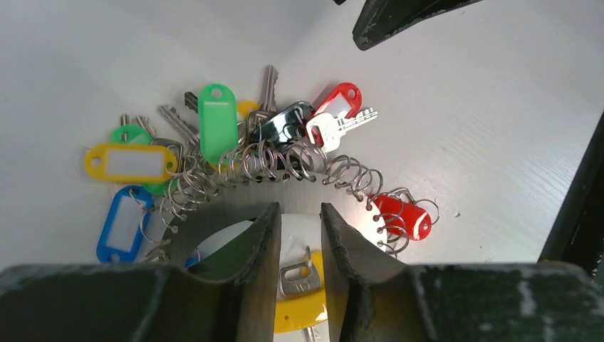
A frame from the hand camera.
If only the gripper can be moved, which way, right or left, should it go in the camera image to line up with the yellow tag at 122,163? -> Left.
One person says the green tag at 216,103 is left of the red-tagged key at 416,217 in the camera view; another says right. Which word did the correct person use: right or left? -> Left.
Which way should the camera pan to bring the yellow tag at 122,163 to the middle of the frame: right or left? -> Left.
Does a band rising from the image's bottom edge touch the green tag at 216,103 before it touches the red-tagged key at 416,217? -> No.
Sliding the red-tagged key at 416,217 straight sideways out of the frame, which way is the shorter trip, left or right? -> Right.
